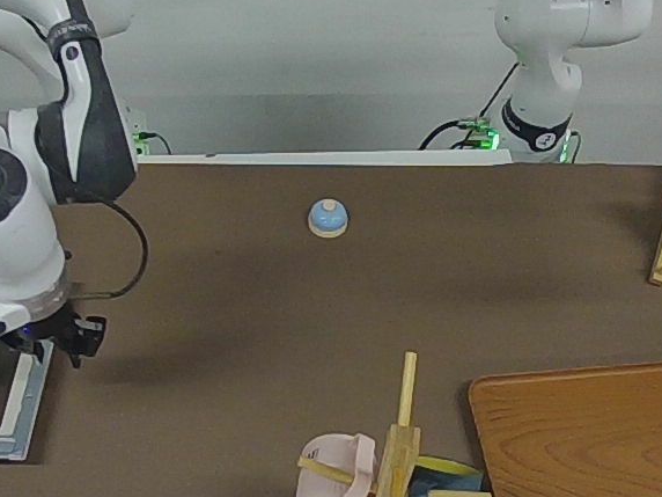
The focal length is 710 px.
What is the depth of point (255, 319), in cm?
105.3
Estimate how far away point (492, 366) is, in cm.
101.3
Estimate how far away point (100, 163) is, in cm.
67.8
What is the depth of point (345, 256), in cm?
113.1
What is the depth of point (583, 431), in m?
0.948
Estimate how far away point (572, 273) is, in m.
1.109
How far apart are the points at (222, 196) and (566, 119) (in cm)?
63.3
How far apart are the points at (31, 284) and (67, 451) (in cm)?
32.9
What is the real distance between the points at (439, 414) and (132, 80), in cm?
129.5
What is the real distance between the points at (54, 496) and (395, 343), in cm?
50.3
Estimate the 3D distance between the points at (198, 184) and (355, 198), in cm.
26.9
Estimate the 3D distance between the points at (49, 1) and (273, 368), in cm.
53.8
